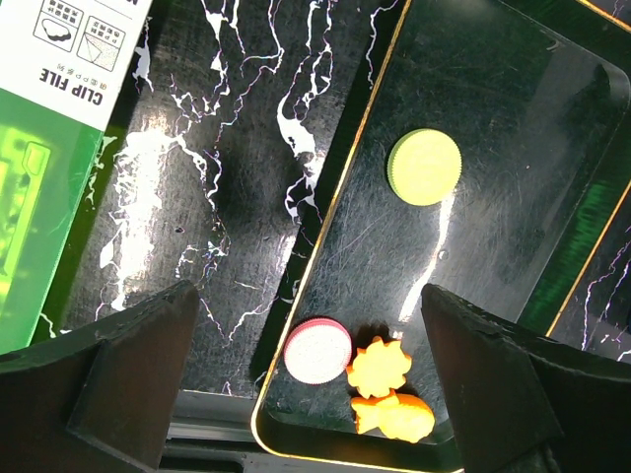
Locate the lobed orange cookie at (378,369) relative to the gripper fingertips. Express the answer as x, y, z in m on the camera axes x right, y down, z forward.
[0.042, 0.065, 0.102]

